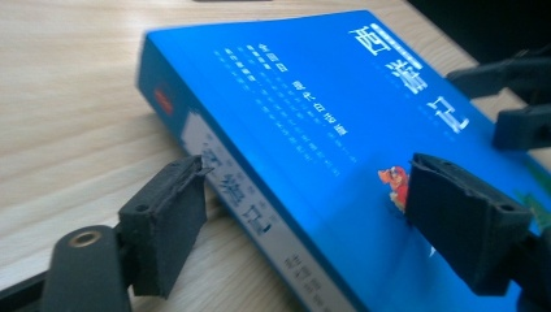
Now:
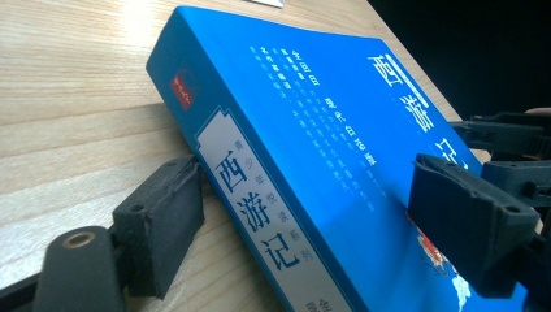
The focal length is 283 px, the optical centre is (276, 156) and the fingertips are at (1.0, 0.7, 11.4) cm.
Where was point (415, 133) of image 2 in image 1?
[402, 97]
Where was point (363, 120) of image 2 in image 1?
[337, 95]
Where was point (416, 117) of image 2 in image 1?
[405, 81]
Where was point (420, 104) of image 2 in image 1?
[411, 67]
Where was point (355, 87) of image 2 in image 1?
[331, 64]
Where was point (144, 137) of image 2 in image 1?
[147, 139]
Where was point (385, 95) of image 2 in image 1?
[368, 66]
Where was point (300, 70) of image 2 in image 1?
[267, 61]
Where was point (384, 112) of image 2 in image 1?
[364, 83]
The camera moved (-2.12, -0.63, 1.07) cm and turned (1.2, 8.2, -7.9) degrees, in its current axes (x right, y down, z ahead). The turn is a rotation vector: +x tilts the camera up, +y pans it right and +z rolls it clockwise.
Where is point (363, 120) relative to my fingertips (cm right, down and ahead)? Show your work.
Match in image 1: (337, 95)
Lens distortion: small
Without the rotation = (337, 95) rotated by (-1.2, -8.2, 7.9) degrees = (303, 108)
Shift in x = 303 − 363 = -60 px
Pixels from centre = 303 − 276 = 27 px
Depth = (focal length × move right − pixels from centre × move ahead) / shift = (283 × (-2.12) − 27 × 1.07) / (-60) = (-599.96 − 28.89) / (-60) = -628.85 / (-60) = 10.5 cm
Right of the camera = (x − centre x) × depth / focal length = (363 − 276) × 10.5 / 283 = 3.2 cm
Down from the camera = (y − centre y) × depth / focal length = (120 − 156) × 10.5 / 283 = -1.3 cm
From the fingertips = (right, down, depth) − fingertips = (3.2, -1.3, 10.5) − (1.0, 0.7, 11.4) = (2.2, -2.0, -0.9) cm
Between the fingers? no
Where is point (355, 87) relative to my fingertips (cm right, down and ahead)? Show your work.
Match in image 1: (331, 64)
Lens distortion: small
Without the rotation = (331, 64) rotated by (-1.2, -8.2, 7.9) degrees = (301, 78)
Shift in x = 301 − 355 = -54 px
Pixels from centre = 301 − 276 = 25 px
Depth = (focal length × move right − pixels from centre × move ahead) / shift = (283 × (-2.12) − 25 × 1.07) / (-54) = (-599.96 − 26.75) / (-54) = -626.71 / (-54) = 11.6 cm
Right of the camera = (x − centre x) × depth / focal length = (355 − 276) × 11.6 / 283 = 3.2 cm
Down from the camera = (y − centre y) × depth / focal length = (87 − 156) × 11.6 / 283 = -2.8 cm
From the fingertips = (right, down, depth) − fingertips = (3.2, -2.8, 11.6) − (1.0, 0.7, 11.4) = (2.2, -3.5, 0.2) cm
Between the fingers? no
